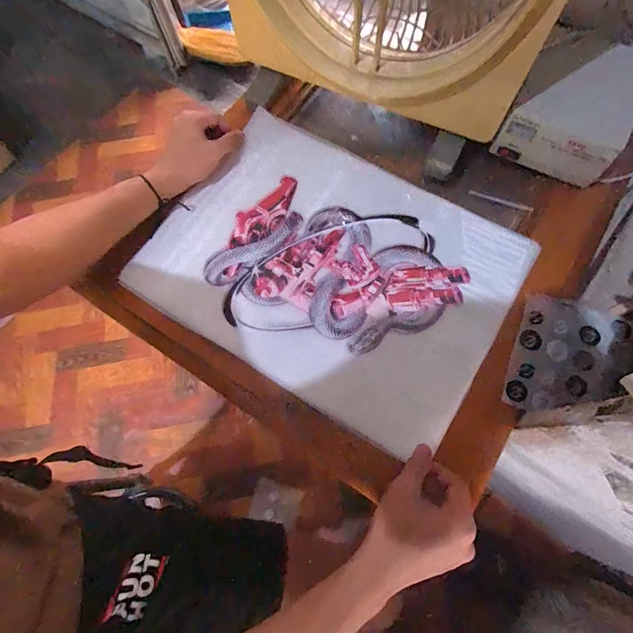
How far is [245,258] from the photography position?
0.49 m

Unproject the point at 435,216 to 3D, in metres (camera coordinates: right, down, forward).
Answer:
(0.165, -0.138, 0.507)

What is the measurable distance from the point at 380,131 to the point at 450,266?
25.4 cm

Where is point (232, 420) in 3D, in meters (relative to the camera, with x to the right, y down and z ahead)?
(-0.230, 0.283, 1.000)

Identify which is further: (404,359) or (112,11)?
(112,11)

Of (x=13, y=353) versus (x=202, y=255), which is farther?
(x=13, y=353)

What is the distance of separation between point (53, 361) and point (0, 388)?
0.470 feet

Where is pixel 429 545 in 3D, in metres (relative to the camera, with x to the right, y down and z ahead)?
(0.100, 0.204, 0.326)

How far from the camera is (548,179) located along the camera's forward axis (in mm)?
504

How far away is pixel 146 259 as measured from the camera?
0.50m

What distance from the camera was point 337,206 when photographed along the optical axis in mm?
518

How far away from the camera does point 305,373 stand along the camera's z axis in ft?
1.45

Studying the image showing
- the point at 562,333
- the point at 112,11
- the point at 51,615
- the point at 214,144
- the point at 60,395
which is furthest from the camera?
the point at 112,11

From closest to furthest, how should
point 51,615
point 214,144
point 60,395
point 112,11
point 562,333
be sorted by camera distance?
point 51,615 < point 562,333 < point 214,144 < point 60,395 < point 112,11

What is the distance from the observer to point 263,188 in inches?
21.06

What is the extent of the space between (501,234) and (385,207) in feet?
0.53

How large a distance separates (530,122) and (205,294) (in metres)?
0.48

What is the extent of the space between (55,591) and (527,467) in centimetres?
60.3

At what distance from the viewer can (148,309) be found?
0.48m

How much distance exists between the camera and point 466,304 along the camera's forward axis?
0.46 meters

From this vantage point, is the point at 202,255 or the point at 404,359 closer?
the point at 404,359

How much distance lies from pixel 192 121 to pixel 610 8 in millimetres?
583

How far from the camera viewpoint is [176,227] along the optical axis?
20.14 inches
